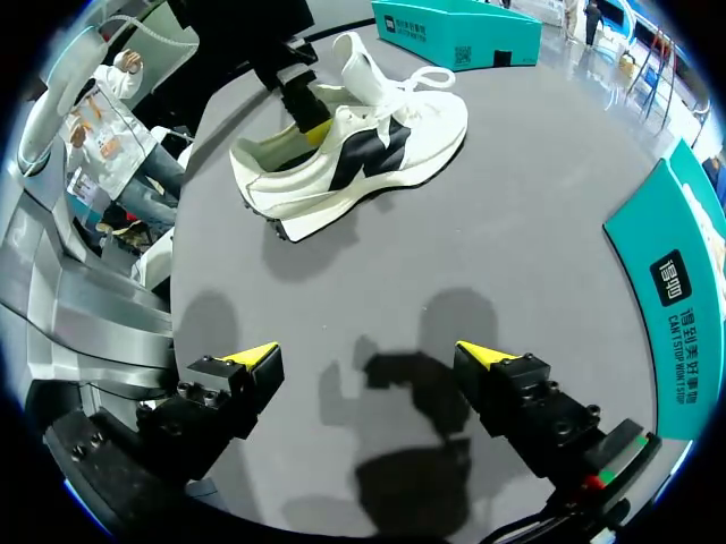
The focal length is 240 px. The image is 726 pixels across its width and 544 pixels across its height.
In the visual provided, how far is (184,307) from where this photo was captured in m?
0.282

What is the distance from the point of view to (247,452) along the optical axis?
0.624 feet

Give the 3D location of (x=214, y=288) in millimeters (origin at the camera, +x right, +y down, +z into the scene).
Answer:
(-204, 36, 279)

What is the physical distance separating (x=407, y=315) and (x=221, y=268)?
0.822ft

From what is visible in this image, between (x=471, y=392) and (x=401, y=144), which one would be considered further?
(x=401, y=144)

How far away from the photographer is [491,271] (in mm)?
213

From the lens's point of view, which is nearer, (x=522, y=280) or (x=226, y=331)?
(x=522, y=280)

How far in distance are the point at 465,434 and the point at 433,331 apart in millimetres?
108

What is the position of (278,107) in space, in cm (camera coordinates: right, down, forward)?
(-18.8, -33.6, 41.8)

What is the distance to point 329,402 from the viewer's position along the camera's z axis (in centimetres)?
20.1

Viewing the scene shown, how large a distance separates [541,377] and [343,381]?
7.19 inches

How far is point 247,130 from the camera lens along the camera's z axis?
410 mm

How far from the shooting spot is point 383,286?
233 mm

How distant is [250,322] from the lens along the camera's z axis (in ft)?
0.818

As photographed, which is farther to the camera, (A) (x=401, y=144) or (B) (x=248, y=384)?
(A) (x=401, y=144)

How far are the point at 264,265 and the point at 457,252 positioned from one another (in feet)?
0.716

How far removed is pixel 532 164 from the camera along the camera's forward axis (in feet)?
0.799
